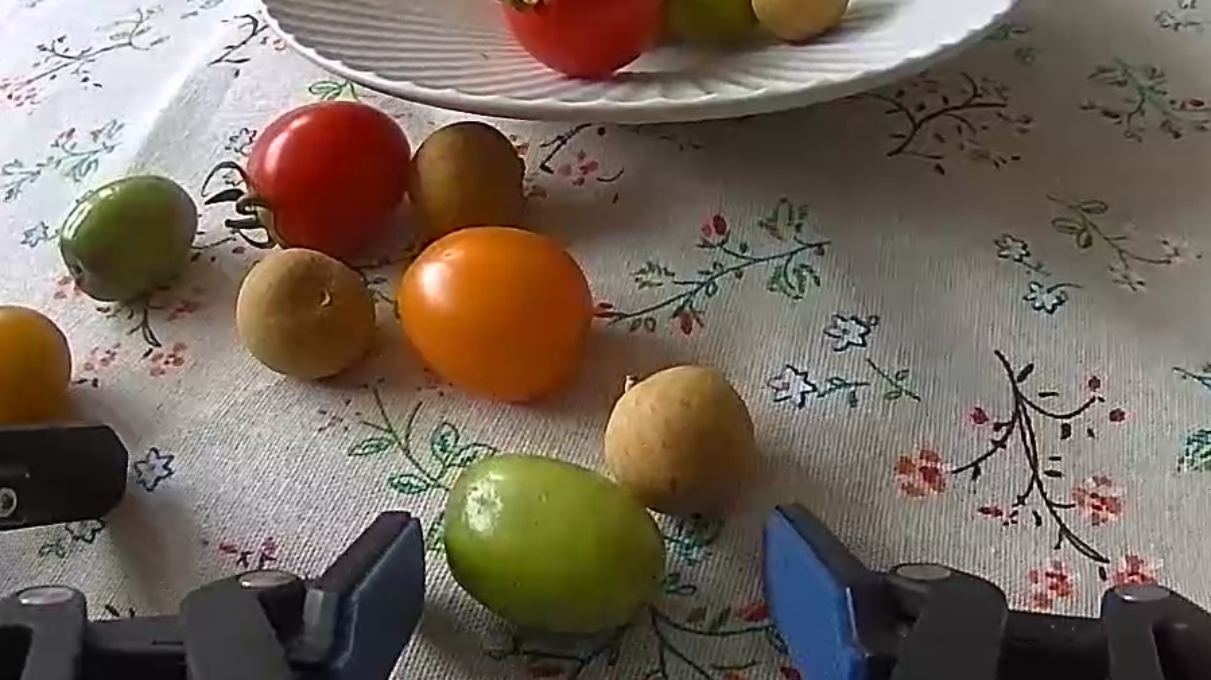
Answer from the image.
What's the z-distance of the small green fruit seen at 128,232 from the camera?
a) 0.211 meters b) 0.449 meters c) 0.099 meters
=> a
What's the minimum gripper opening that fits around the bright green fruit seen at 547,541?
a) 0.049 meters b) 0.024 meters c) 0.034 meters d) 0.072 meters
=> c
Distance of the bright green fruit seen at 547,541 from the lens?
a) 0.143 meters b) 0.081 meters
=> a
